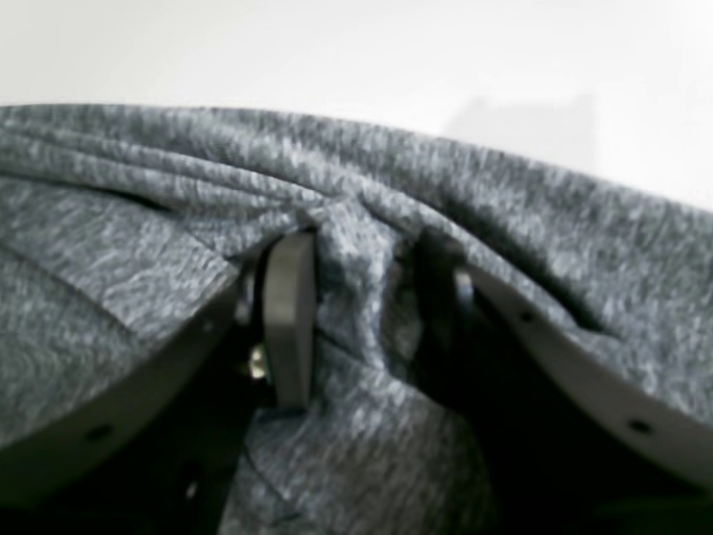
- Relative to the camera, is the spot at [3, 507] nearer than the spot at [475, 311]?
- Yep.
- Check whether the distance from the camera to the spot at [559, 374] exceeds 3 centimetres.
- Yep.
- What's the as-the-crow-flies distance from the spot at [559, 374] to the spot at [497, 293] (centimetres)?
- 2.3 centimetres.
- The spot at [705, 153] and the spot at [497, 293]: which one is nearer to the camera?
- The spot at [497, 293].
